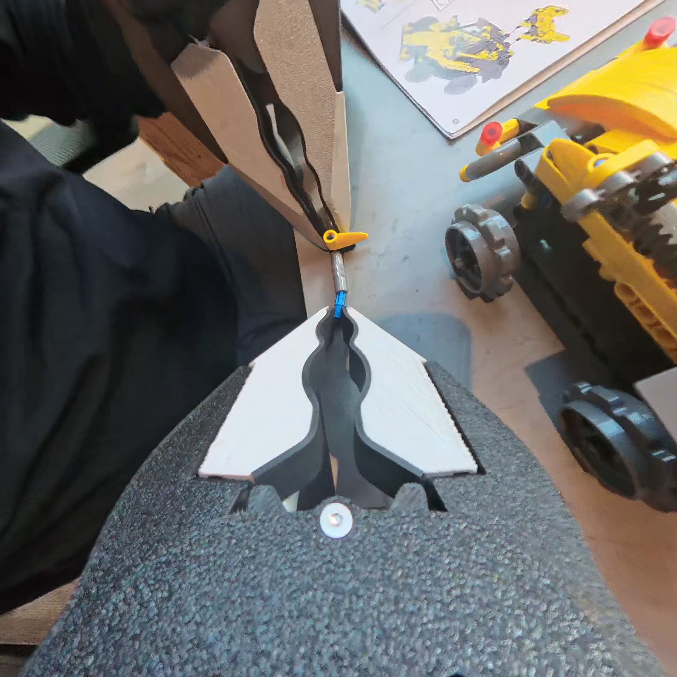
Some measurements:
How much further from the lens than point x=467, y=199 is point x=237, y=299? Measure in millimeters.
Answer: About 163 mm.
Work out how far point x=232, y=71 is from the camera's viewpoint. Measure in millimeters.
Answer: About 121 mm.
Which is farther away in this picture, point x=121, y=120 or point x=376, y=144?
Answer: Point x=121, y=120.
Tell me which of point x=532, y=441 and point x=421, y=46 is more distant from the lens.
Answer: Point x=421, y=46.
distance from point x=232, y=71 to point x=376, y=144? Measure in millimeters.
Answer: About 86 mm.
